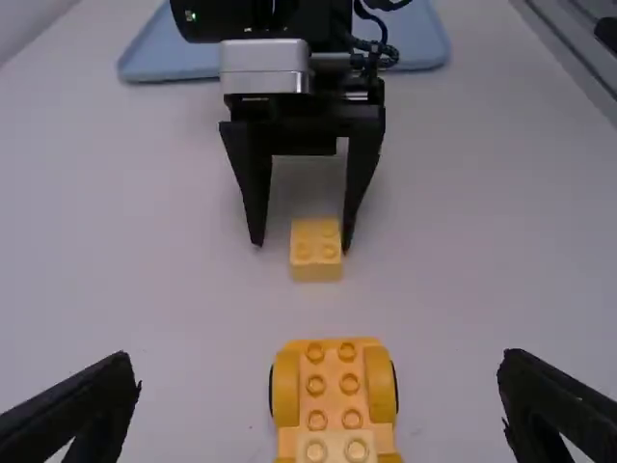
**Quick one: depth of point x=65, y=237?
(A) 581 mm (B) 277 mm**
(B) 277 mm

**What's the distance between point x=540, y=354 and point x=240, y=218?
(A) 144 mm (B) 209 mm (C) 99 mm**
(B) 209 mm

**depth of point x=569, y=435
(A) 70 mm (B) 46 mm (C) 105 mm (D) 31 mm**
(A) 70 mm

